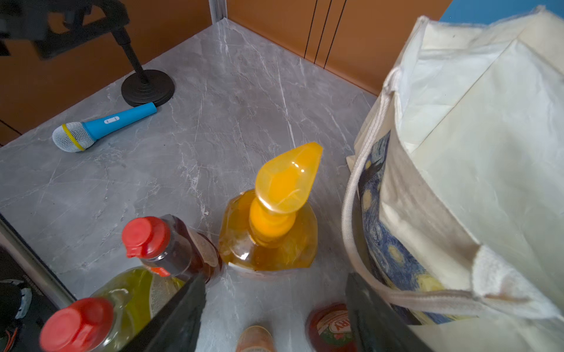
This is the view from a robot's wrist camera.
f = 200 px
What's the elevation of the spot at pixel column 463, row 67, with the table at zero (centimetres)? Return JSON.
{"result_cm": 22.5}
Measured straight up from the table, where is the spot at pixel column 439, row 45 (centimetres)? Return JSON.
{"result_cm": 25.6}
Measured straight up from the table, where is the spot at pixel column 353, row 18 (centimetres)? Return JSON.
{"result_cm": 12.9}
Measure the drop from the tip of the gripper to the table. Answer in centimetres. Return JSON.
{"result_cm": 25.8}
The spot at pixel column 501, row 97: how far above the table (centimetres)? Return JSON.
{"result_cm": 22.3}
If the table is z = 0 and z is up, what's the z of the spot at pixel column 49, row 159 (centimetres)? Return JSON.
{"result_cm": 0.0}
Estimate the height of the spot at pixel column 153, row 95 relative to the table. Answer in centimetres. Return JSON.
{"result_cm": 1.7}
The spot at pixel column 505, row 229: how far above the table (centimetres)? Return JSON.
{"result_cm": 14.8}
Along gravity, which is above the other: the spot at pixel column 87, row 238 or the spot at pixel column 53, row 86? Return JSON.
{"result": "spot at pixel column 53, row 86"}
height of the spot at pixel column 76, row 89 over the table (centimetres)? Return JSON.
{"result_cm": 1.7}
